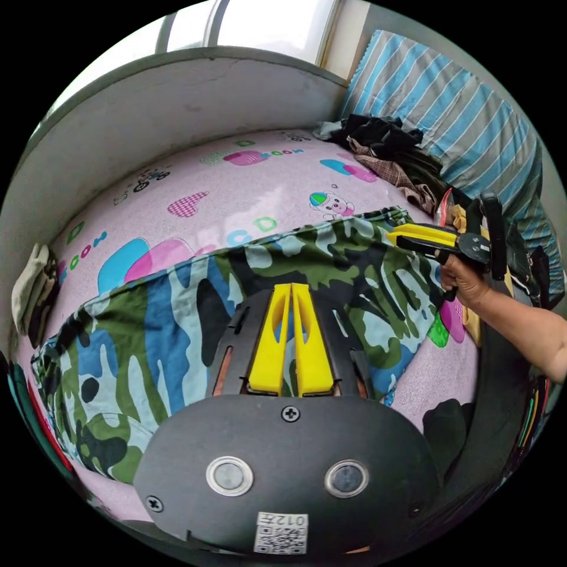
further back: the spot at pixel <391, 207> or the spot at pixel <165, 407> = spot at pixel <391, 207>
more distant: the spot at pixel <249, 364> or the spot at pixel <309, 252> = spot at pixel <309, 252>
viewer distance to the spot at pixel <409, 315> (millimeters) = 253
nearer item, the spot at pixel <391, 306> vs the spot at pixel <261, 168> = spot at pixel <391, 306>
direct distance the spot at pixel <249, 364>–the spot at pixel <165, 407> (millimeters) = 194
